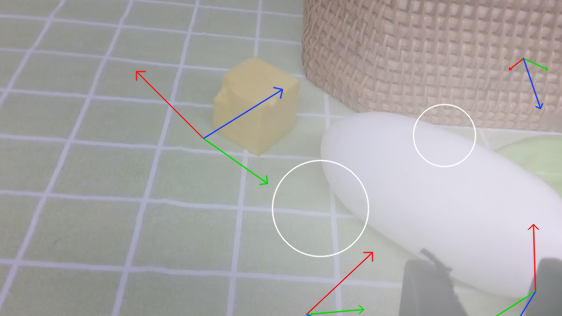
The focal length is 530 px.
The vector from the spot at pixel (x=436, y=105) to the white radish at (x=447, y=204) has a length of 110 mm.
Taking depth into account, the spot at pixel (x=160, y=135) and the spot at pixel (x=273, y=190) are 74 mm apart.
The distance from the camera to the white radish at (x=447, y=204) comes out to 211 mm.
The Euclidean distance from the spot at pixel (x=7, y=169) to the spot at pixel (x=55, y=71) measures 84 mm.
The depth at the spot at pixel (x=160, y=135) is 293 mm.
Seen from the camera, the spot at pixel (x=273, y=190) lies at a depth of 271 mm.
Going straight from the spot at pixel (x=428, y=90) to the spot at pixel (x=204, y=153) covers 131 mm.
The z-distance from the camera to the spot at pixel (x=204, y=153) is 287 mm.
